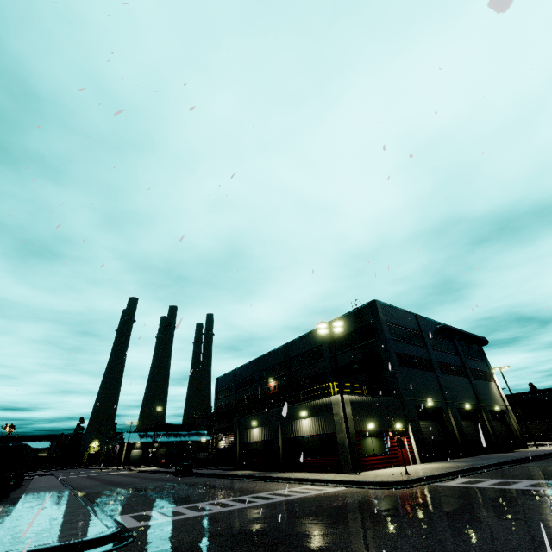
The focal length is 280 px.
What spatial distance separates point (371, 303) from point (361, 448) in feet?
48.5

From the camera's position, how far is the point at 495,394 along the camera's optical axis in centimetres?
3716

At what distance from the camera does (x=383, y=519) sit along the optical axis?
7.97m

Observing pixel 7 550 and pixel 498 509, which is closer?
pixel 7 550

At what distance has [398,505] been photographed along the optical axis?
9570mm

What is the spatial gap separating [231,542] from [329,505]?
5.08 metres

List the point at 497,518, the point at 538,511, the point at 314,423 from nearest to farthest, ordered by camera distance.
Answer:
the point at 497,518, the point at 538,511, the point at 314,423

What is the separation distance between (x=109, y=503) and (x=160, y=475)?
23.3 m

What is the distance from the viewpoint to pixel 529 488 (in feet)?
36.4

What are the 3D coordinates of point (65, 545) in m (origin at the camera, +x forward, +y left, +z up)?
(6.46, 4.94, -6.31)

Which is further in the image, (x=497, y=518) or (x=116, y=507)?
(x=116, y=507)

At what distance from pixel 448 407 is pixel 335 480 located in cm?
1981

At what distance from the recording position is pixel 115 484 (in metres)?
25.5

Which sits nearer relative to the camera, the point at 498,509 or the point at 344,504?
the point at 498,509

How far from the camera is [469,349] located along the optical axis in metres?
39.5

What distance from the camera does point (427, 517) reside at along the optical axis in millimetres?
7855

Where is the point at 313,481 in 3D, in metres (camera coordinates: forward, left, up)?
(16.67, -2.27, -12.43)

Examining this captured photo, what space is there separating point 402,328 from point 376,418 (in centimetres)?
1226

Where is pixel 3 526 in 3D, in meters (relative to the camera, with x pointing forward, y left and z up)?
(8.89, 8.79, -8.07)

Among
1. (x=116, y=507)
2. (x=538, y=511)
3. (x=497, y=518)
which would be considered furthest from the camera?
(x=116, y=507)

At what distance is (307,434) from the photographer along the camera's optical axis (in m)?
22.6

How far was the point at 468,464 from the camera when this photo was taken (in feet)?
63.6

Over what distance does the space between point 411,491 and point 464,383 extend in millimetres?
27434
